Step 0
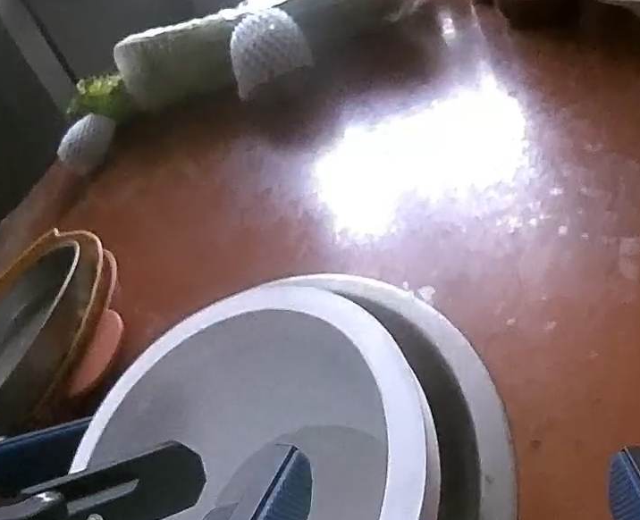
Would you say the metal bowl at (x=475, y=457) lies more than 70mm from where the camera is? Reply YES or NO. YES
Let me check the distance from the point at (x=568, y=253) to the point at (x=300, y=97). 271mm
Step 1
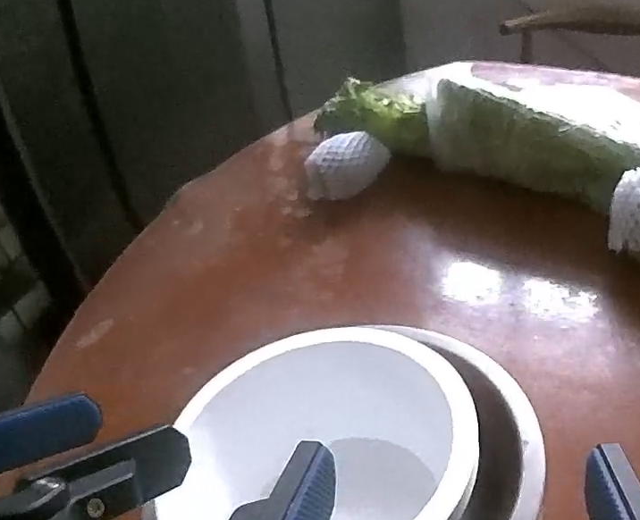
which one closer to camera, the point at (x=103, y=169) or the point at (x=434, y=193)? the point at (x=434, y=193)
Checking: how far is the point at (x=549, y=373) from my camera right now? 274mm
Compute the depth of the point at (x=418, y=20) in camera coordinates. 1347mm
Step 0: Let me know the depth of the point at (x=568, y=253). 191mm
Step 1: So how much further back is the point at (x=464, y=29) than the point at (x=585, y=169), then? 950mm
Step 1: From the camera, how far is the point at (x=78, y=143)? 1274mm
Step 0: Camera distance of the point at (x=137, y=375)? 155mm
